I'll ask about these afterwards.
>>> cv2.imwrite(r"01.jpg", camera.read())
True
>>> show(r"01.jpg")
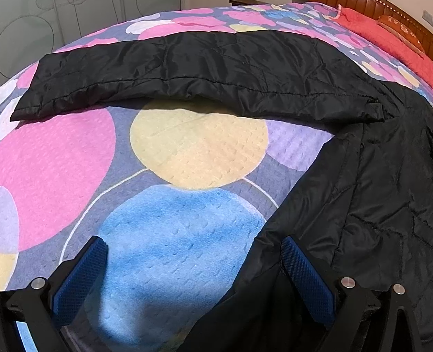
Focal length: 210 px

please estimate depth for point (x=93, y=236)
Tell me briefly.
Approximately 91 millimeters.
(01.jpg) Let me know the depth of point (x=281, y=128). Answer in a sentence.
It's 164 millimeters away.
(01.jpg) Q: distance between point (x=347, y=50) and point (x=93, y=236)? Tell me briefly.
About 662 millimeters apart.
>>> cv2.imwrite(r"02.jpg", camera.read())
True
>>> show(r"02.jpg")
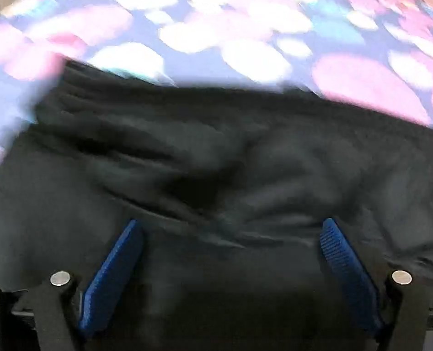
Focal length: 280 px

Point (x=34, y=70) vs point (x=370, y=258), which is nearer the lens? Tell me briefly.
Should be point (x=370, y=258).
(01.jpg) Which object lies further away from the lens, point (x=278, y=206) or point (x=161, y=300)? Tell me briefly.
Point (x=278, y=206), I'd say.
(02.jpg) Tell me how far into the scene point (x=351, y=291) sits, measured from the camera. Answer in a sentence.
The depth is 79 millimeters.
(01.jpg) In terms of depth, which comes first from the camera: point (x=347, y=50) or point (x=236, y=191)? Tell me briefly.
Point (x=236, y=191), by the look of it.
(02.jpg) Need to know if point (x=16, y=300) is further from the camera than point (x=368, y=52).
No
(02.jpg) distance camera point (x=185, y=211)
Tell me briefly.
Approximately 139 millimeters.
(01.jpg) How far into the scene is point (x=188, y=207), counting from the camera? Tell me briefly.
117 millimeters or so.
